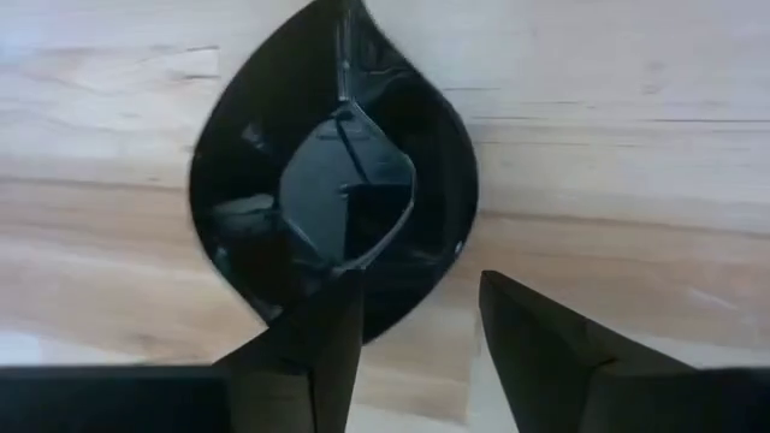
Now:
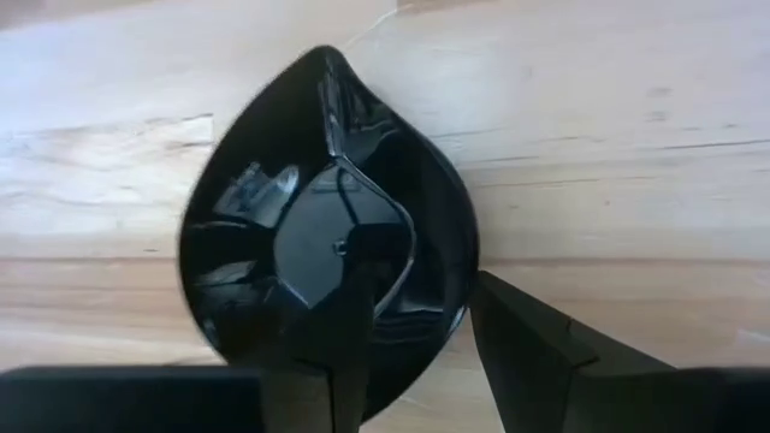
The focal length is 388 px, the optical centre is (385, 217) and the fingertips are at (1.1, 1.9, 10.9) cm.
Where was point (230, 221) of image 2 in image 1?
[238, 156]
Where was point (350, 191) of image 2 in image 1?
[358, 137]
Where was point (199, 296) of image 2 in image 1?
[208, 225]
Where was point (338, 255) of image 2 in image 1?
[341, 197]
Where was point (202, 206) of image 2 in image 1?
[213, 140]
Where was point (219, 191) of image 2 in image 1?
[229, 127]
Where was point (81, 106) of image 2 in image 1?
[83, 26]
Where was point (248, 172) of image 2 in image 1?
[258, 110]
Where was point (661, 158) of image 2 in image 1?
[647, 129]
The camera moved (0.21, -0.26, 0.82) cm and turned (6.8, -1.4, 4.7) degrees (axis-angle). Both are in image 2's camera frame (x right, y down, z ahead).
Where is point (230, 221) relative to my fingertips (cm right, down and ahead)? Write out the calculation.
Match in image 1: (238, 156)
Lens distortion: small
With the camera's turn undone = (238, 156) rotated by (-6.8, 1.4, -4.7) degrees = (248, 214)
Disparity in x = 248 − 230 = 18 px
Pixels from centre = 248 − 385 = -137 px
Depth = (focal length × move right − pixels from centre × move ahead) / disparity = (388 × 0.21 − (-137) × 0.82) / 18 = (81.48 − (-112.34)) / 18 = 193.82 / 18 = 10.8 cm
Right of the camera = (x − centre x) × depth / focal length = (230 − 385) × 10.8 / 388 = -4.3 cm
Down from the camera = (y − centre y) × depth / focal length = (221 − 217) × 10.8 / 388 = 0.1 cm
From the fingertips = (right, down, depth) − fingertips = (-4.3, 0.1, 10.8) − (1.1, 1.9, 10.9) = (-5.4, -1.8, -0.1) cm
Between the fingers? no
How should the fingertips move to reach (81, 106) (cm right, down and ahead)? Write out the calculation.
Match in image 1: (83, 26)
Lens distortion: small
With the camera's turn undone = (83, 26) rotated by (-6.8, 1.4, -4.7) degrees = (99, 106)
Disparity in x = 99 − 81 = 18 px
Pixels from centre = 99 − 385 = -286 px
Depth = (focal length × move right − pixels from centre × move ahead) / disparity = (388 × 0.21 − (-286) × 0.82) / 18 = (81.48 − (-234.52)) / 18 = 316 / 18 = 17.6 cm
Right of the camera ≈ -14.0 cm
Down from the camera ≈ -5.1 cm
From the fingertips = (right, down, depth) − fingertips = (-14.0, -5.1, 17.6) − (1.1, 1.9, 10.9) = (-15.1, -7.0, 6.7) cm
Between the fingers? no
